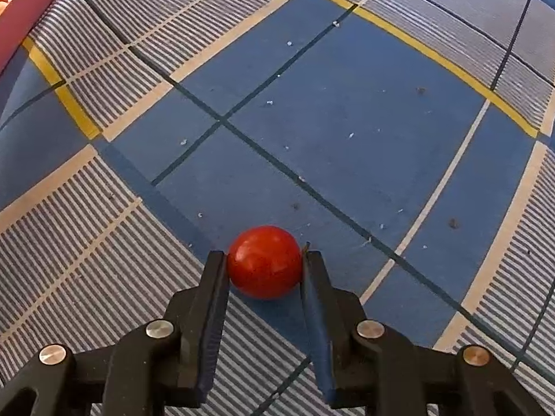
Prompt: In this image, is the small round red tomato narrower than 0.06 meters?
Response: yep

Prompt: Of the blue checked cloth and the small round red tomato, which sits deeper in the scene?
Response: the blue checked cloth

